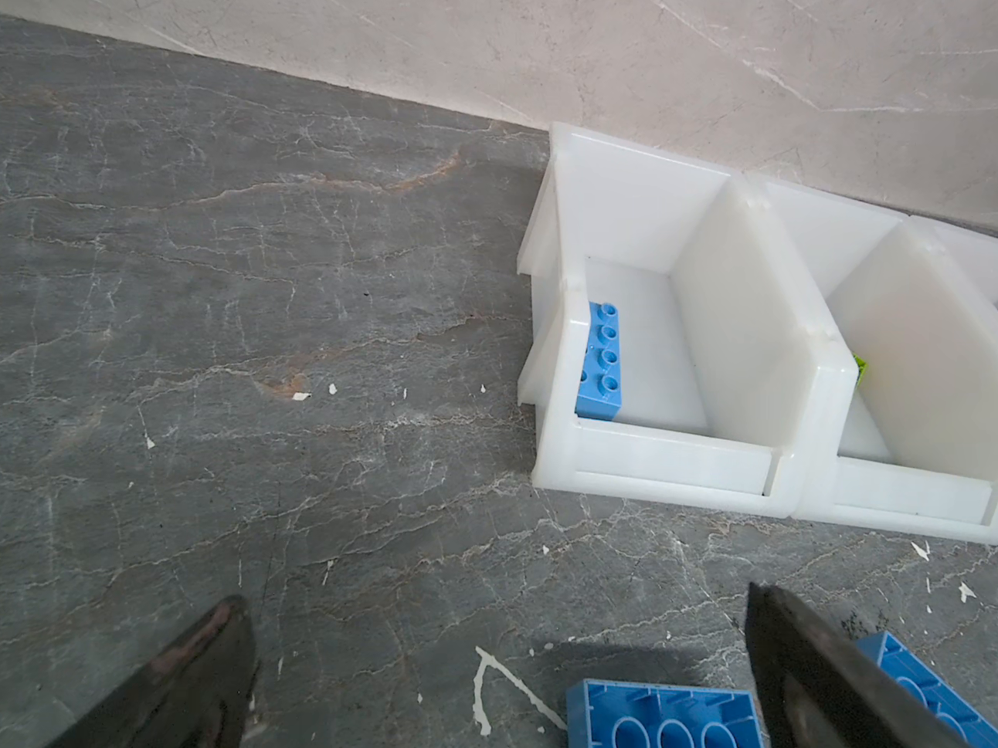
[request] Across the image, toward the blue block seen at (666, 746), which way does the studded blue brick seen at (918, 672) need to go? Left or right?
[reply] left
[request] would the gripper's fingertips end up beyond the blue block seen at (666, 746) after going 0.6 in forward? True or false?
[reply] False.
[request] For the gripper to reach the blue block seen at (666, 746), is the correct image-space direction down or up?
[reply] down
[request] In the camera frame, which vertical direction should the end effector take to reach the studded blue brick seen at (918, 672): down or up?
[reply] down
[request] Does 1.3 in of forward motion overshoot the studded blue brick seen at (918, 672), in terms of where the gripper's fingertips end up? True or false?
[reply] False.
